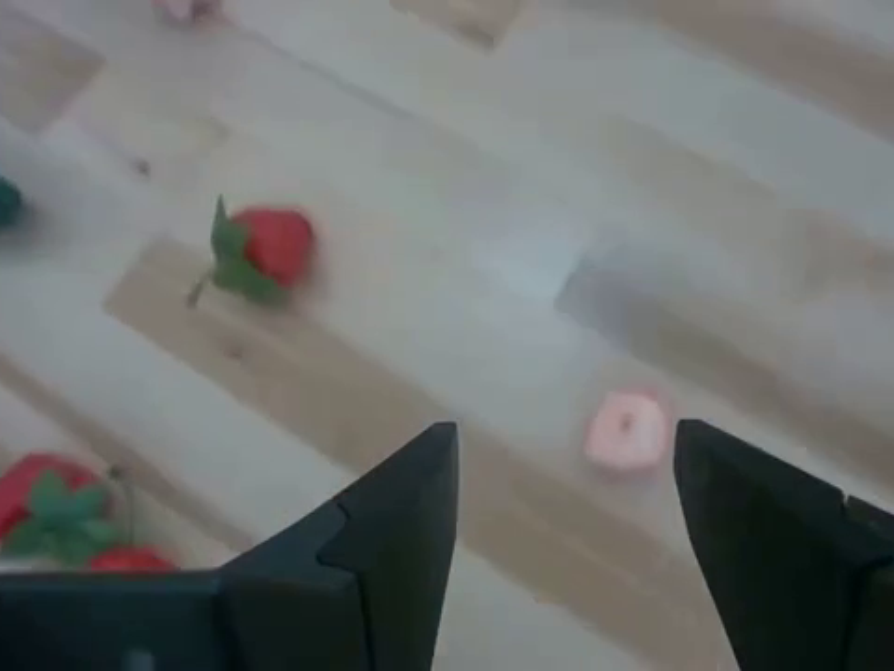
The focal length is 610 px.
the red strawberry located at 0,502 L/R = left
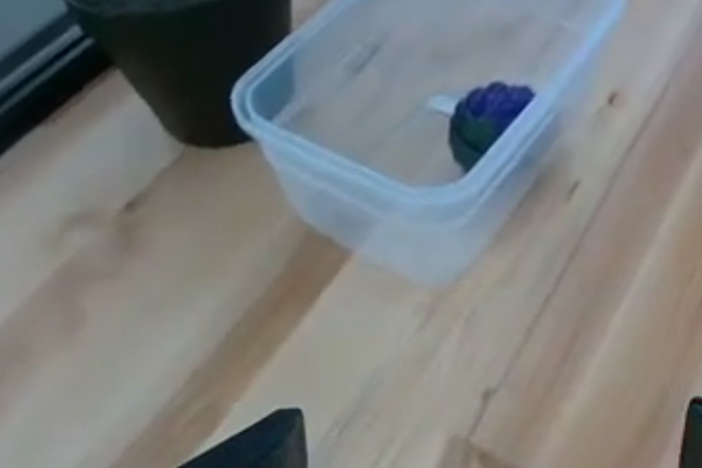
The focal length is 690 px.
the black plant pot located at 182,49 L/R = left
